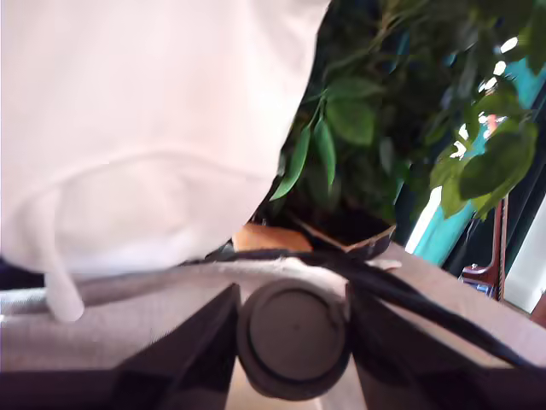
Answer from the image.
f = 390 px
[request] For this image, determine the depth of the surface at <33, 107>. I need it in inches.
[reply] Somewhere near 8.2 inches.
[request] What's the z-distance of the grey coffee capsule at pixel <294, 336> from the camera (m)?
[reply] Its depth is about 0.110 metres.
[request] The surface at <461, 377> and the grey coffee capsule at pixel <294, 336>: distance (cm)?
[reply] About 5.6 centimetres apart.
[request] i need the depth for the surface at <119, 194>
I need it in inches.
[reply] Looks like 10.0 inches.
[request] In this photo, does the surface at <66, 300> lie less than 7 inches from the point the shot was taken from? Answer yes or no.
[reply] No.
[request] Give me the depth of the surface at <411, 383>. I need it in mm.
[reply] Somewhere near 77 millimetres.
